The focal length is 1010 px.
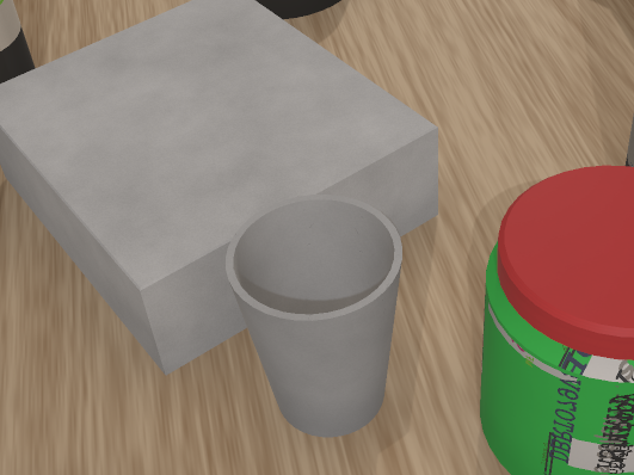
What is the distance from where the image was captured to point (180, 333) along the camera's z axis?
43.7cm

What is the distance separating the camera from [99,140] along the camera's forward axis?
0.481 meters

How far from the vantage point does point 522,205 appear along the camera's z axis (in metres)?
0.354

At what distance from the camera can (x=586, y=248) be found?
0.337m

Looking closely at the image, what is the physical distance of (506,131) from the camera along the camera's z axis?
54.9 centimetres

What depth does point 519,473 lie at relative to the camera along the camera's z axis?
1.256 feet

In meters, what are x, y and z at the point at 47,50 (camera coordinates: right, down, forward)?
(-0.174, -0.120, 0.648)

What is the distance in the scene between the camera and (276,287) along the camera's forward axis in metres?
0.412

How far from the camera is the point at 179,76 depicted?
1.683ft

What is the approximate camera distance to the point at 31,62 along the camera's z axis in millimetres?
609
